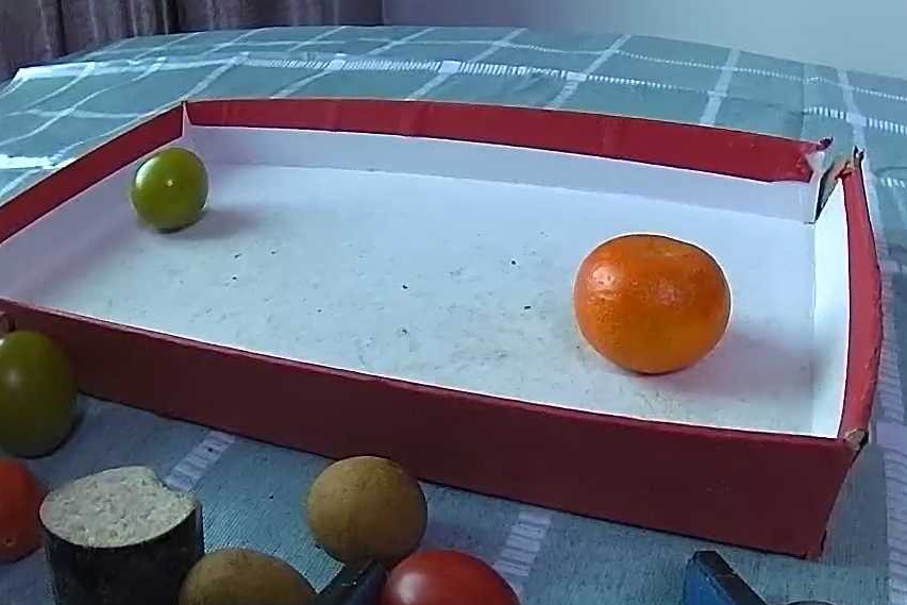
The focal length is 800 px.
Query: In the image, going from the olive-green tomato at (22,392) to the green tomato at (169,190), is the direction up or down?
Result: up
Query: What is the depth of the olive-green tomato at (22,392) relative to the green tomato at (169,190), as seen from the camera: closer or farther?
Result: closer
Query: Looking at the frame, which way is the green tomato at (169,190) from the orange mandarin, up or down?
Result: up
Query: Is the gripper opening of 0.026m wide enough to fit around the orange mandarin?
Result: no
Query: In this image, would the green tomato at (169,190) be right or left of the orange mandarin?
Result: left
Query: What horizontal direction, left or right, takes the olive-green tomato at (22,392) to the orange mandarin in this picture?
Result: right
